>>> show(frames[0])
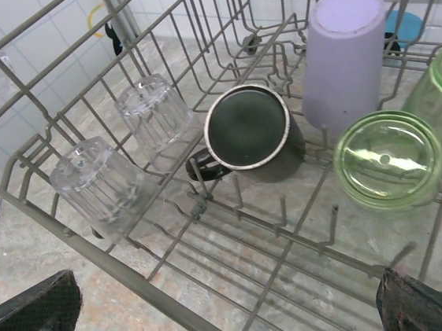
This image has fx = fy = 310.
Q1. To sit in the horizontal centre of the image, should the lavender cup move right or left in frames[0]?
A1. left

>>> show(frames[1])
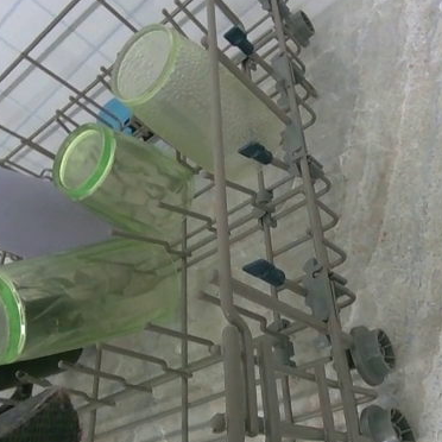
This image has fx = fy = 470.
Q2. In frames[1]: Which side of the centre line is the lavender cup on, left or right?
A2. left

